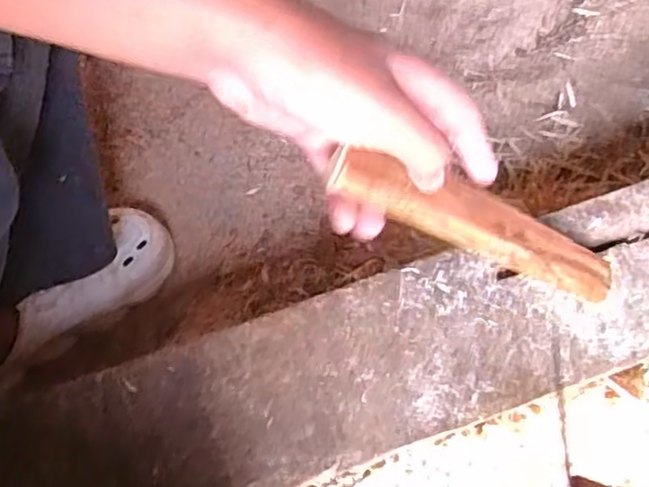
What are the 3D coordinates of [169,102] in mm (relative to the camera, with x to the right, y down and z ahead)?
(-170, -155, 731)

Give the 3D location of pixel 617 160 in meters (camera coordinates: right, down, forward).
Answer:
(0.286, -0.081, 0.650)

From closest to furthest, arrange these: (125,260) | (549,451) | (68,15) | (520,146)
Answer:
(68,15) < (549,451) < (125,260) < (520,146)

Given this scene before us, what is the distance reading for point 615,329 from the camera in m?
0.46

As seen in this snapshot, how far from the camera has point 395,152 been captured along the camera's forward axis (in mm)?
296

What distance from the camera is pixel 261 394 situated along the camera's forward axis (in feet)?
1.46

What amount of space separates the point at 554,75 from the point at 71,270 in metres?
0.51

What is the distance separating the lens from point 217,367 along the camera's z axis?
0.45 metres

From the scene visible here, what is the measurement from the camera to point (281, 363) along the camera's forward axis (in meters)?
0.45

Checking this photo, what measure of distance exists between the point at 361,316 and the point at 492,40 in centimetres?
41.5

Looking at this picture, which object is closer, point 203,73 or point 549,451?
point 203,73

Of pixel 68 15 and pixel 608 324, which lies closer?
pixel 68 15

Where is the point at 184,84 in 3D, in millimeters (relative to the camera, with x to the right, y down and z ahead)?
(-155, -177, 739)

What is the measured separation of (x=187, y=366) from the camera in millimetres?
448

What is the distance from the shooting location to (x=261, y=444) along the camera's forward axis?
438 millimetres

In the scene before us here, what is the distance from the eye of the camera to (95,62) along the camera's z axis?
28.93 inches

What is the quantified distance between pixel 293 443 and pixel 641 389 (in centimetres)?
26.2

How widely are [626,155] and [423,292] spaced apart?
31.6cm

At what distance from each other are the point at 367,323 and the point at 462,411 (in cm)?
8.6

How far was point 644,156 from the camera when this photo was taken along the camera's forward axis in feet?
2.12

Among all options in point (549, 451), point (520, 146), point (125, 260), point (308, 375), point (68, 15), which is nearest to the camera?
point (68, 15)

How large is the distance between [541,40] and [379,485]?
498 mm

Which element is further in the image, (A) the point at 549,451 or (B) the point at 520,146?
(B) the point at 520,146
